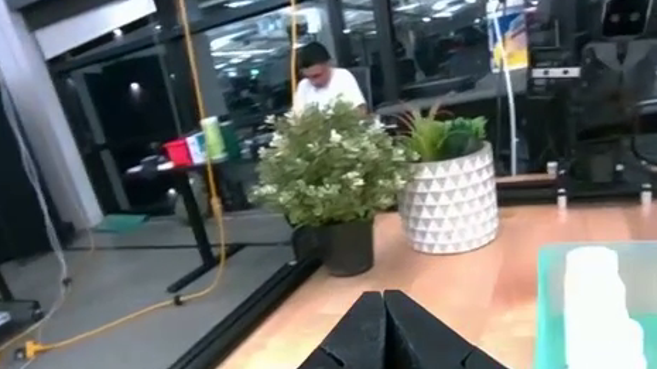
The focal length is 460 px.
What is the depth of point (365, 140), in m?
0.509
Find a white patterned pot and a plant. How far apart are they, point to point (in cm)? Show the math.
White patterned pot: at (445, 200), depth ≈ 57.9 cm
Plant: at (442, 140), depth ≈ 57.8 cm
Difference in the image plane ≈ 7.5 cm
Depth difference = 57.9 - 57.8 = 0.1 cm
Distance = √(difference in the image plane² + depth difference²) = √(7.5² + 0.1²) = 7.5 cm
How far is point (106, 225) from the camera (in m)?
4.955
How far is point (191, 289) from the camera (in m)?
3.093
